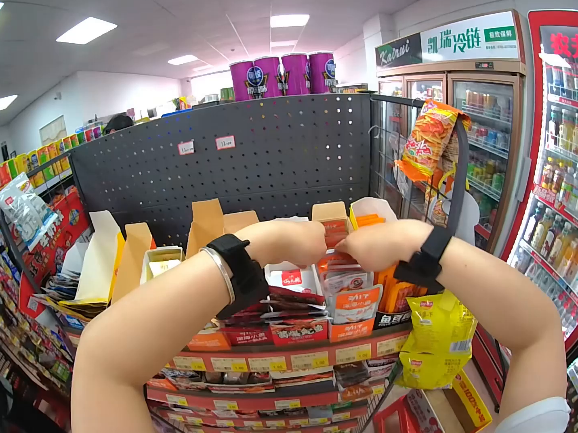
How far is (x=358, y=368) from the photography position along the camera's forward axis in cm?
46.3

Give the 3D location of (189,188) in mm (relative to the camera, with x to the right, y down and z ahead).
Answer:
(-222, -63, 519)

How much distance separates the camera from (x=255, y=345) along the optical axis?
1.180ft

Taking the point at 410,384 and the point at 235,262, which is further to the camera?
the point at 410,384

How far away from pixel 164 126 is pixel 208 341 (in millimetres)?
421

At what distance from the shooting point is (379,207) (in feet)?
1.56

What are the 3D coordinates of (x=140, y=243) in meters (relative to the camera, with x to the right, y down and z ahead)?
(-0.314, 0.058, 0.453)

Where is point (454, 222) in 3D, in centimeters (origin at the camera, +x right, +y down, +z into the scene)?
(21.0, 0.8, 26.4)

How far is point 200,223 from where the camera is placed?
0.49 m

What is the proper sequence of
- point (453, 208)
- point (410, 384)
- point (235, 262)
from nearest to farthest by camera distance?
point (235, 262)
point (453, 208)
point (410, 384)

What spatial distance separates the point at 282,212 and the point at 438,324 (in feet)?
1.30

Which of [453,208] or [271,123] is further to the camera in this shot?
[271,123]

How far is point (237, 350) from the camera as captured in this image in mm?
356

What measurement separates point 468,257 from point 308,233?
6.77 inches

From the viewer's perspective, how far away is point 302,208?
1.821 feet

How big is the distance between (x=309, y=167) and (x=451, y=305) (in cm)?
37.7

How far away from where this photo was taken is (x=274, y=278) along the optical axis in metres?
0.47

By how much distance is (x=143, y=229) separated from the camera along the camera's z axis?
1.467ft

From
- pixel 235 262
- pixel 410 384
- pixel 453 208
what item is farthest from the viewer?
pixel 410 384

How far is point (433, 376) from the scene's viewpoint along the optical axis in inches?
12.19

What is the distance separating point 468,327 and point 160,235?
67.8cm

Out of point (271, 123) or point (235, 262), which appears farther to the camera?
point (271, 123)

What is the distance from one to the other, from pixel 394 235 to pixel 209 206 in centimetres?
36.0
